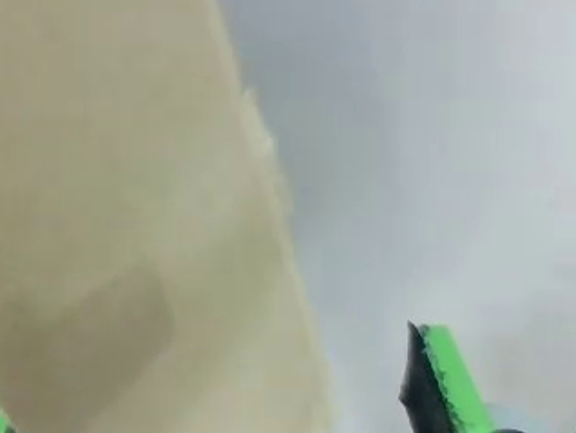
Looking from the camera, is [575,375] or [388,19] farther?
[575,375]

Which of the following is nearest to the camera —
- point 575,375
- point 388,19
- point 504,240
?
point 388,19

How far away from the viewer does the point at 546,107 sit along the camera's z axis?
375 millimetres

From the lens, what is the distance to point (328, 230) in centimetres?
34.6

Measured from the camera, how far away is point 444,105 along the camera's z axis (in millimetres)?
346

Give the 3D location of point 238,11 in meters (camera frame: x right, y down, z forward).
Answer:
(-0.021, -0.092, 0.285)

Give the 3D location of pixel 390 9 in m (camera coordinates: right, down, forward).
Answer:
(0.052, -0.101, 0.314)

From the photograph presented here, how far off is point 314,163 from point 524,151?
0.140 meters

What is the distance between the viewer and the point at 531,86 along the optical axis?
14.35 inches

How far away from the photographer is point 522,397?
0.474 m

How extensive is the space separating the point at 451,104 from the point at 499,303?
0.146 meters

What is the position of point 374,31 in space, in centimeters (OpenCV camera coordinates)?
(4.4, -9.0, 31.5)

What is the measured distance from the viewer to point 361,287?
0.369 meters

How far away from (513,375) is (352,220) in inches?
8.08

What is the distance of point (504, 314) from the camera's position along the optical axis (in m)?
0.426

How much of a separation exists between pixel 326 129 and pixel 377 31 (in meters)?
0.055

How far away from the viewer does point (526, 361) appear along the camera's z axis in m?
0.457

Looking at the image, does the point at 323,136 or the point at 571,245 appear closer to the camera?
the point at 323,136

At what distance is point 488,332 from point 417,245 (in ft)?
0.330

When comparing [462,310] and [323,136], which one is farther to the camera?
[462,310]

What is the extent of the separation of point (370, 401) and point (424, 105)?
7.35 inches

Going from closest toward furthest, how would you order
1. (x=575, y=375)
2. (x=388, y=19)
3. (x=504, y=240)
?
(x=388, y=19) → (x=504, y=240) → (x=575, y=375)

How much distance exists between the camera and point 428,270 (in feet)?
1.258
